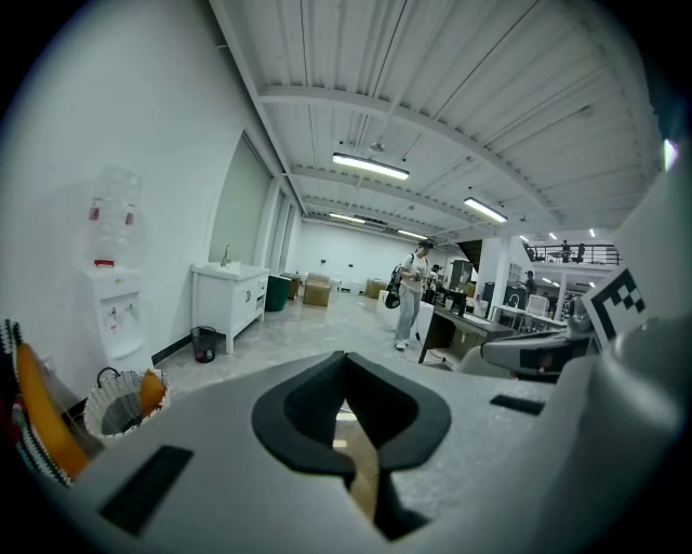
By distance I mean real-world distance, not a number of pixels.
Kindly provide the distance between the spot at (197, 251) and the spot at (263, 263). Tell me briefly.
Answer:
Just about 1.84 m.
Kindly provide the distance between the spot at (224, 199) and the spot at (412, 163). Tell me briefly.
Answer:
Just about 2.84 m.
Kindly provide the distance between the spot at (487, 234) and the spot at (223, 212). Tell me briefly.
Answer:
Just about 5.92 m.
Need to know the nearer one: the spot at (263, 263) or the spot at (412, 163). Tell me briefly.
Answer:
the spot at (412, 163)
